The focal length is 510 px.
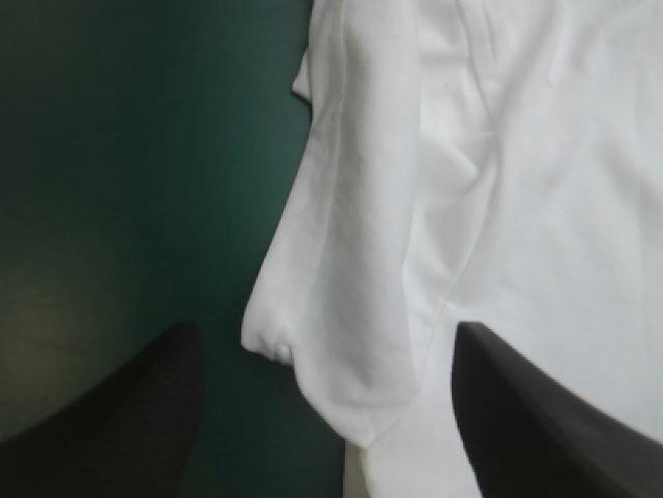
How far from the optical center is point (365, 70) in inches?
8.51

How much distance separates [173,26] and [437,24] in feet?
0.373

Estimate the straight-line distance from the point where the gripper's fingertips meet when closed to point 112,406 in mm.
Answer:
53

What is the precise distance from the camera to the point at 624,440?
72 mm

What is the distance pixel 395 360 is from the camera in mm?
208

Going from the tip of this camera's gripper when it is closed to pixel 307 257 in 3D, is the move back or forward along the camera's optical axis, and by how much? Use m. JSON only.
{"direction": "forward", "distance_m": 0.088}

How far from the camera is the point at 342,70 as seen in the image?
0.217m

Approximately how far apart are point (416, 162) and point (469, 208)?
0.029 meters

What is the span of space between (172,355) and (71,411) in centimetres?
2.1

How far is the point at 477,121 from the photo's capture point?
0.735 feet

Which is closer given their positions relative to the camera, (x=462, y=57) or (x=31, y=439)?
(x=31, y=439)

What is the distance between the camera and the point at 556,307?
22.2 cm

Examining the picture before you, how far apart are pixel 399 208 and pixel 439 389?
0.253 feet

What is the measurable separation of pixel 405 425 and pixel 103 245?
14.1 cm

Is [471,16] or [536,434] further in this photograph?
[471,16]

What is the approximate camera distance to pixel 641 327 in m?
0.231

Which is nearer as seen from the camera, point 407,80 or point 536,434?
point 536,434

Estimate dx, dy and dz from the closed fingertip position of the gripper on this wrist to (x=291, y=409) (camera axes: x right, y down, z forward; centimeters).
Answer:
(-1.6, 4.4, 8.9)

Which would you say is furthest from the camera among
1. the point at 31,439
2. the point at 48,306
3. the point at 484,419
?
the point at 48,306

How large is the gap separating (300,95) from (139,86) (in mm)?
66

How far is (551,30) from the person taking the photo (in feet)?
0.778

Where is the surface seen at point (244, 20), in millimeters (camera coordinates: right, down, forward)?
(-35, -86, 217)

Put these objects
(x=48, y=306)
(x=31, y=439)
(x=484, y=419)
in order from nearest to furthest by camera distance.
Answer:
(x=31, y=439) → (x=484, y=419) → (x=48, y=306)

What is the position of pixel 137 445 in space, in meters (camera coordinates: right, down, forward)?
(-0.030, 0.035, 0.083)

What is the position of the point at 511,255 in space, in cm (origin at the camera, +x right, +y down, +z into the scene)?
(7.7, 1.4, 21.6)

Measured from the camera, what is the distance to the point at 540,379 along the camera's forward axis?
0.090 meters

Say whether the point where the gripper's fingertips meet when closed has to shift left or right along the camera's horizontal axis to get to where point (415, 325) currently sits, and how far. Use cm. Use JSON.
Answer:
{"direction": "right", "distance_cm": 3.5}
